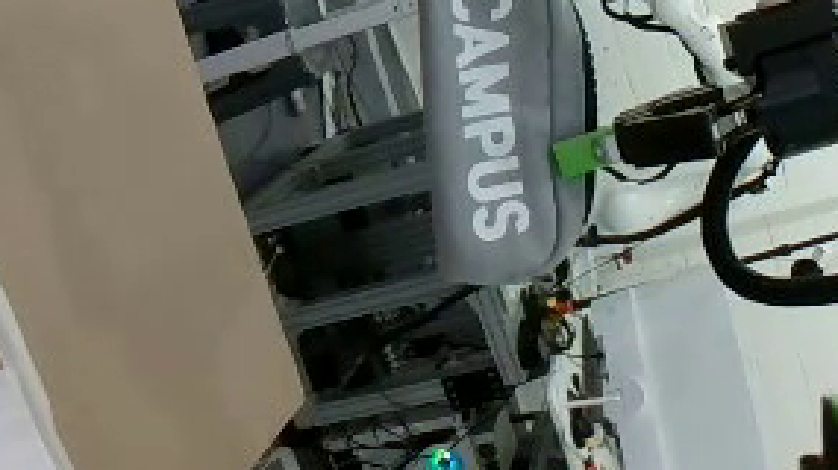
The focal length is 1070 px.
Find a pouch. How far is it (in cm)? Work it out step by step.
Pixel: (498, 121)
Endpoints: (423, 111), (588, 102)
Size in pixels = √((588 - 423)² + (111 - 102)²) = 165 px
Real size ≈ 9.6 cm
Distance = focal length · real size / size in pixels = 1070 · 9.6 / 165 = 62.3 cm
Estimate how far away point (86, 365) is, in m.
0.73
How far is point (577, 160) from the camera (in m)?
0.62
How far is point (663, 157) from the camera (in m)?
0.61
